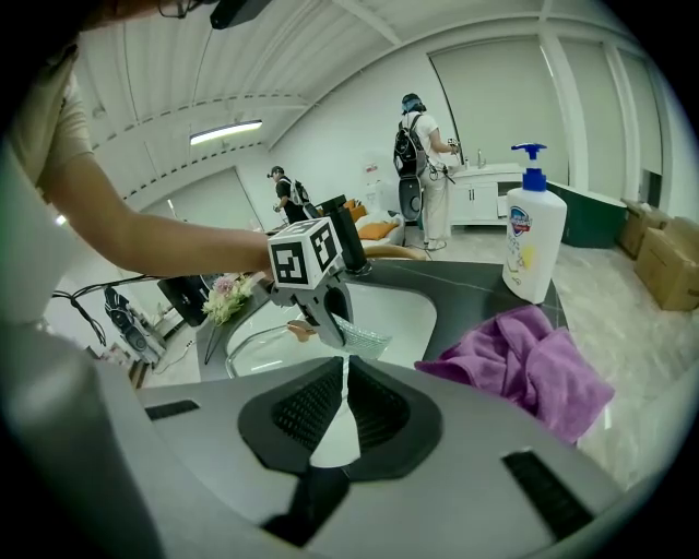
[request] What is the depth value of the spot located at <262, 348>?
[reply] 0.319 m or so.
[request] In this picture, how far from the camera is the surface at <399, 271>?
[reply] Estimated at 0.353 m.
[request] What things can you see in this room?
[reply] Sink, soap bottle, cloth, flowers, cardboard boxes, people, cabinet
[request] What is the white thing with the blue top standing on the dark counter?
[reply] A pump bottle
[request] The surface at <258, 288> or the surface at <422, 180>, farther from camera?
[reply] The more distant is the surface at <422, 180>.
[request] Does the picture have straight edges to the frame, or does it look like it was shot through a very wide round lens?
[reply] Very wide round lens, dark corners
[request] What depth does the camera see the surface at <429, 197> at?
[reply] The camera is 1.576 m from the surface at <429, 197>.
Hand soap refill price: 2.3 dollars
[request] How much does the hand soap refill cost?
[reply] The hand soap refill costs 2.3 dollars.
